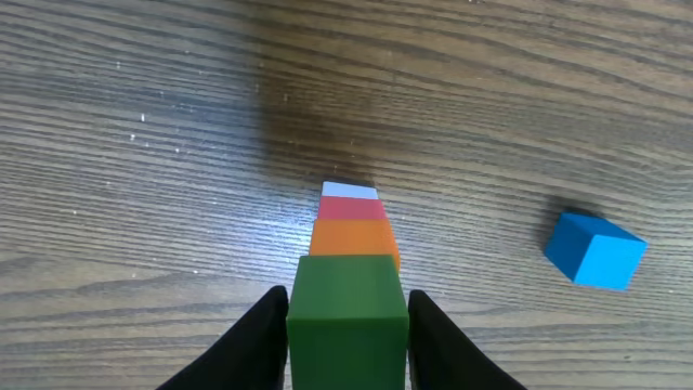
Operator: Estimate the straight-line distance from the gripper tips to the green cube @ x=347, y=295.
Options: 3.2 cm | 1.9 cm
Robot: 1.9 cm
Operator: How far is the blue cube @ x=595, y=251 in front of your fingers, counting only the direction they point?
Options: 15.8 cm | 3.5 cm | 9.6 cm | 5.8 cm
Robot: 5.8 cm
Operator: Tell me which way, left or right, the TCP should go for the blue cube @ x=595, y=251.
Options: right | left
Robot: right
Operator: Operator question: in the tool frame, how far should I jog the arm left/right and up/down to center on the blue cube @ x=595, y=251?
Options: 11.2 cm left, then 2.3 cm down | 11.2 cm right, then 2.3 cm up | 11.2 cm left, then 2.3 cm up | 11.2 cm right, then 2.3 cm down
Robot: 11.2 cm right, then 2.3 cm down
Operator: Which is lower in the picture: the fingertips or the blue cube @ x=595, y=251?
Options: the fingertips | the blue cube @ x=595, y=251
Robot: the fingertips
